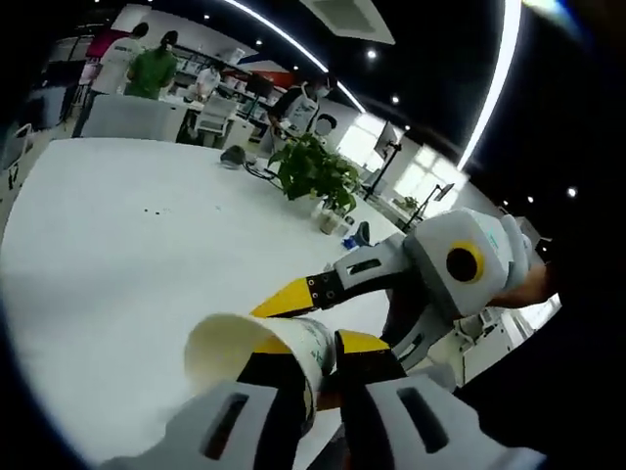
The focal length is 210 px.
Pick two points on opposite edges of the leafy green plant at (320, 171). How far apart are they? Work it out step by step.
Real size: about 21.2 cm
Edges: (303, 195), (334, 153)
Apparent size = sqrt((334 - 303)^2 + (195 - 153)^2) = 52 px
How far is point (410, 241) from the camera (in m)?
0.145
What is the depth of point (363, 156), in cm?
549.9
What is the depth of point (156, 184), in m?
0.481
